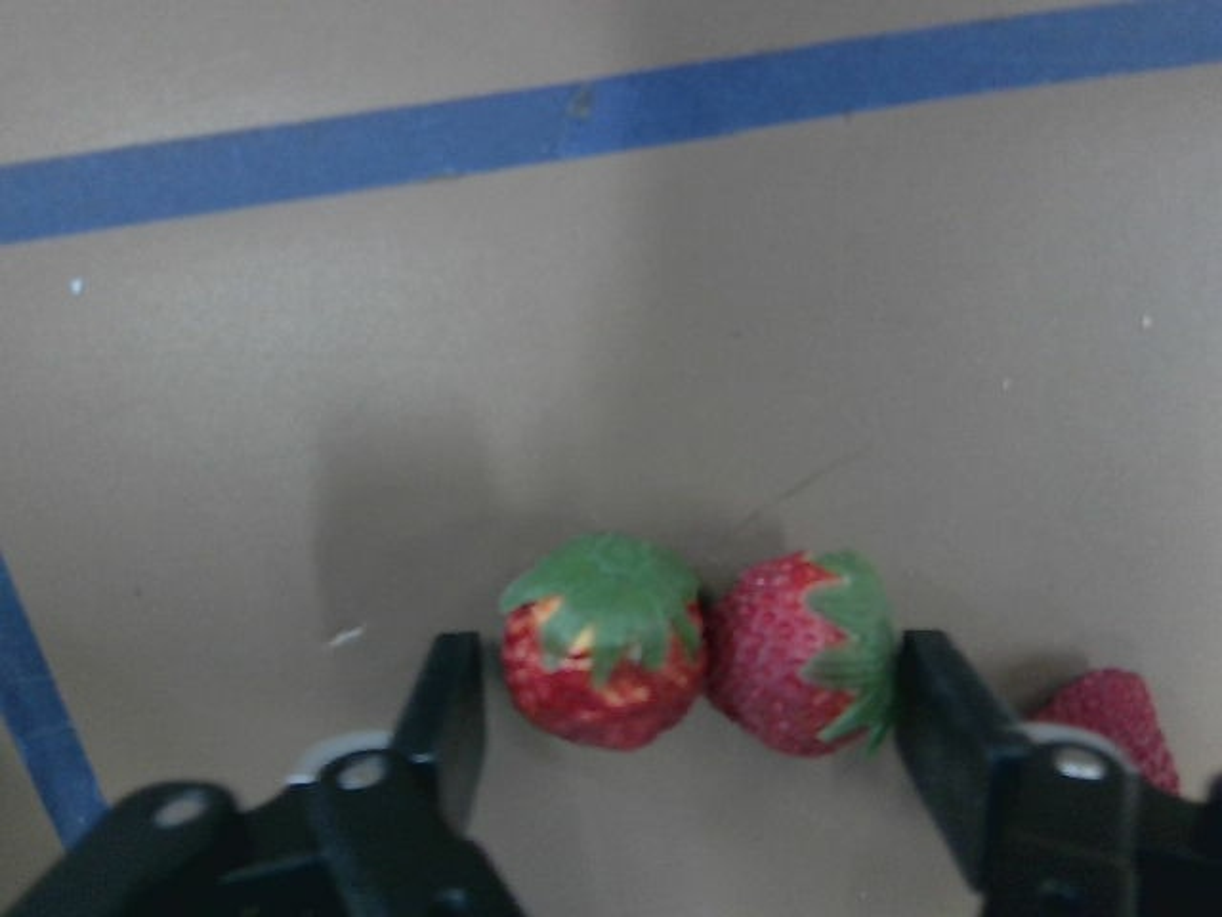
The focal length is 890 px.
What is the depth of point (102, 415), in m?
0.129
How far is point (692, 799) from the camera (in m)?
0.168
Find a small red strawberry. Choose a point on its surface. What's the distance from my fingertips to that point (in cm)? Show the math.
Where the fingertips would meet: at (690, 672), depth ≈ 15.9 cm
Small red strawberry: at (604, 648), depth ≈ 12.3 cm
Ahead = object depth - fingertip depth = 12.3 - 15.9 = -3.6 cm
Right of the fingertips ≈ -1.4 cm
Down from the fingertips ≈ -1.2 cm
Straight-line distance = √(ahead² + right² + down²) = √((-3.6)² + (-1.4)² + (-1.2)²) = 4.0 cm
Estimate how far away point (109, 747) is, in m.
0.147
